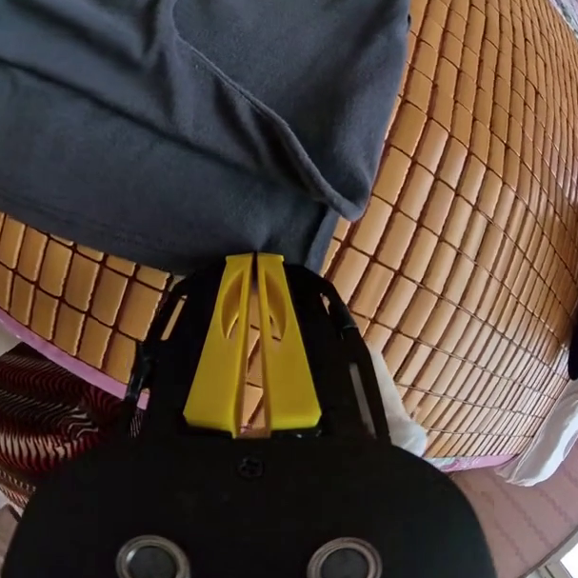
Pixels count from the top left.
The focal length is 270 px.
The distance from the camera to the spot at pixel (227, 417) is 60 mm.
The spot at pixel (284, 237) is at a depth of 159 mm.
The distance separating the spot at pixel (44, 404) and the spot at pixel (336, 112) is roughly 492 mm.
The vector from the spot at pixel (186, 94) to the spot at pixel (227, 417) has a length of 166 mm.
